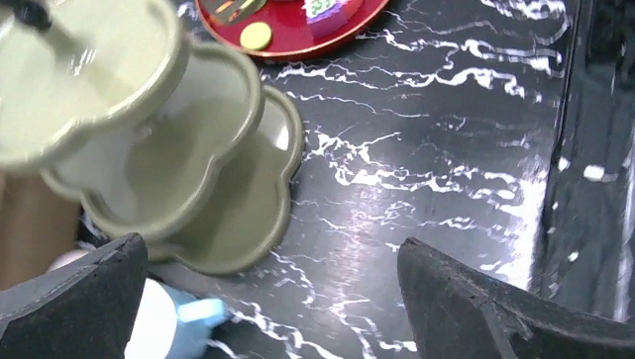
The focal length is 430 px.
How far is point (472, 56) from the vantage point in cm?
53.2

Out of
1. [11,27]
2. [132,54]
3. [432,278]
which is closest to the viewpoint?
[432,278]

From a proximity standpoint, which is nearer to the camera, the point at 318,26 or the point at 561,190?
the point at 561,190

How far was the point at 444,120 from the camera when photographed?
1.666 ft

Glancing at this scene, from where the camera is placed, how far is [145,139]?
1.341 feet

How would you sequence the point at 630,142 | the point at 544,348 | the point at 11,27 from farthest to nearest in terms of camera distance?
the point at 630,142
the point at 11,27
the point at 544,348

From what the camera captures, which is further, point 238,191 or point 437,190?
point 238,191

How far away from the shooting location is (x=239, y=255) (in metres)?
0.485

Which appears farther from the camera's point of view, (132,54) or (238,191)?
(238,191)

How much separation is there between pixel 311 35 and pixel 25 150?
0.403 meters

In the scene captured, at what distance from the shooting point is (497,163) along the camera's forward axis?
47.9 cm

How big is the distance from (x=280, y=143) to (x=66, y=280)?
443 millimetres

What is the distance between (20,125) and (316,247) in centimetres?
30.8

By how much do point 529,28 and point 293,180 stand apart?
33.2 cm

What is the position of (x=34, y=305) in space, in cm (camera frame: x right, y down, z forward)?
(-5.6, 2.5, 7.9)

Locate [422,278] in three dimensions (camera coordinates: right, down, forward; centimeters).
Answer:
(3.0, 2.9, 12.7)

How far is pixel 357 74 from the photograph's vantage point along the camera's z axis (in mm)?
552

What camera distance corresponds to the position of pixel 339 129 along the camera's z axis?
52.8 centimetres

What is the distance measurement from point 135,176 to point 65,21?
0.145m

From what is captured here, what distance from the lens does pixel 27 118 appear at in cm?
29.9

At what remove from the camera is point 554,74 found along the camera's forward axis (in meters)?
0.504

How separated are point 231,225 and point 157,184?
13.4cm

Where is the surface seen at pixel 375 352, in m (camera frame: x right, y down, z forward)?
(0.058, 0.174, 0.430)
